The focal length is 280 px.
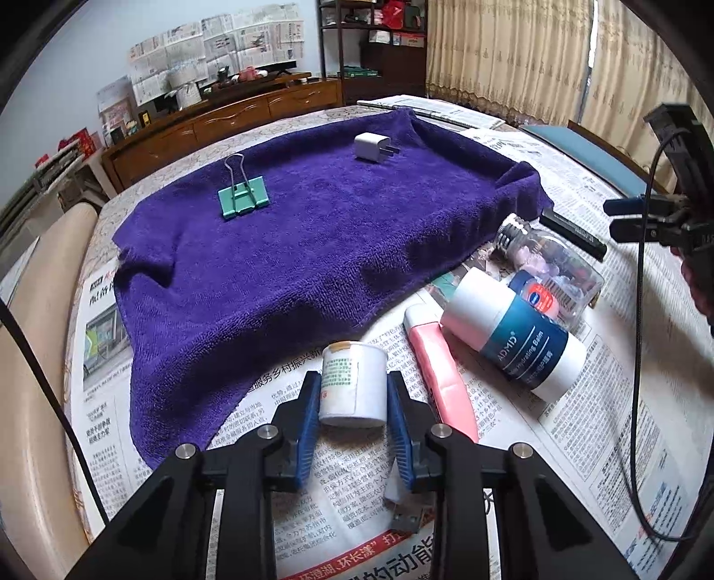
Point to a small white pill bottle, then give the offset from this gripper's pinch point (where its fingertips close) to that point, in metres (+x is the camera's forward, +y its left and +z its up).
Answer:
(354, 385), offset (-0.030, -0.001, 0.007)

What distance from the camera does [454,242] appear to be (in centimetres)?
15.6

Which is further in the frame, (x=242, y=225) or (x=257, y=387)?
(x=242, y=225)

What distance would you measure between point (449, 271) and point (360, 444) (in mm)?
117

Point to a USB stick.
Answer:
[408,519]

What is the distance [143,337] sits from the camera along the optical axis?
0.349 feet

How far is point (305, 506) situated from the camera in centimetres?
9.6

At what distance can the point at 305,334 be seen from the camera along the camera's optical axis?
0.126m

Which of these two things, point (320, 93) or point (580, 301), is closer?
point (580, 301)

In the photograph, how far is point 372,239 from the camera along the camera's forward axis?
18.3 cm

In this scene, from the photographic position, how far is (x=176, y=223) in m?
0.203

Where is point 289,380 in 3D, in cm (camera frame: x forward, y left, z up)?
(13.1, 3.2, -3.5)

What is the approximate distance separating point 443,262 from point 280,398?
121mm

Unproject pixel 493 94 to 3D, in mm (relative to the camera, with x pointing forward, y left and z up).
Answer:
(1613, -1243, 1904)

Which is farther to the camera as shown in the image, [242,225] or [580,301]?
[242,225]

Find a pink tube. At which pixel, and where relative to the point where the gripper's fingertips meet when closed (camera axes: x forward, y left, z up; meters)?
[439, 379], offset (-0.013, -0.040, 0.004)

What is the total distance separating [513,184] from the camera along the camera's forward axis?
17.4cm

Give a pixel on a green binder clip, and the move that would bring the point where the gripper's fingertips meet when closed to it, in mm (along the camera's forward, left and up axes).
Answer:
[244,199], offset (77, 92, 129)

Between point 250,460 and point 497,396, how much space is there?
0.117 metres

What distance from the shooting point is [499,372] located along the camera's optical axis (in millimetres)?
128

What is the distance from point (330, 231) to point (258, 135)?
1.057ft

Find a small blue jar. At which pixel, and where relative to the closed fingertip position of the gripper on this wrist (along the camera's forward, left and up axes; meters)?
(535,292), offset (0.005, -0.107, 0.046)

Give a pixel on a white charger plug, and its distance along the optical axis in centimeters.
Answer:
(370, 147), 24.5 centimeters
